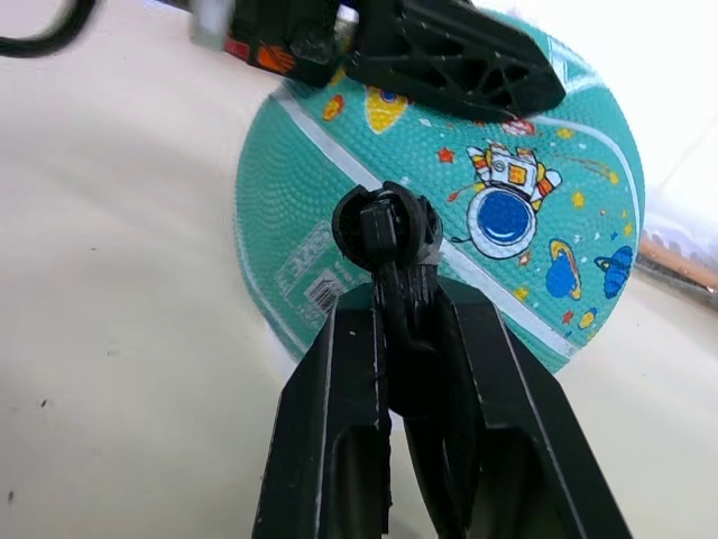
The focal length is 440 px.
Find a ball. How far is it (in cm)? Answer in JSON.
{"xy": [536, 197], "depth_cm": 13.5}
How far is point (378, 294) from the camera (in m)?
0.085
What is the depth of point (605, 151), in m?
0.148
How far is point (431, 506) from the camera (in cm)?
7.8
